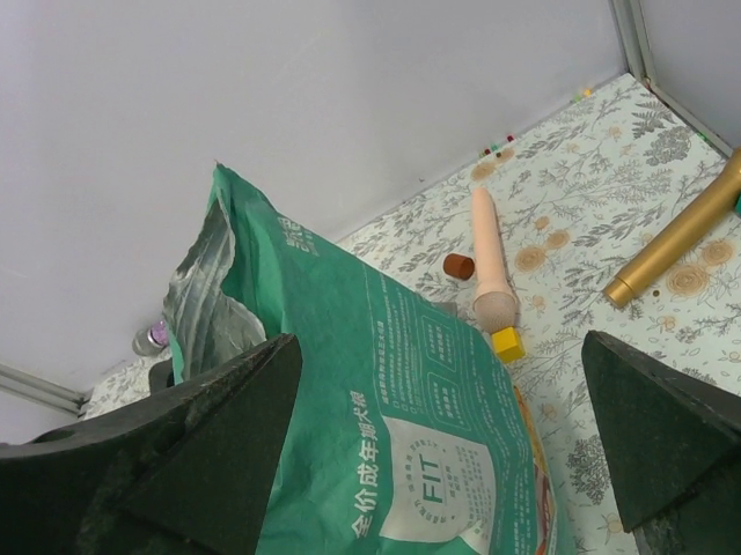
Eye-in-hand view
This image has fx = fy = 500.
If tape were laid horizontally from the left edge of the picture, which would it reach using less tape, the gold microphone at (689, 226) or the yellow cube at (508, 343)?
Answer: the yellow cube
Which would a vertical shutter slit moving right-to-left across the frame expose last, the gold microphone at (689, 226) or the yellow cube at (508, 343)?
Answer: the yellow cube
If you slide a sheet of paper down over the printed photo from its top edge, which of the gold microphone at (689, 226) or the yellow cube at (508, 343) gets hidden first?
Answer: the gold microphone
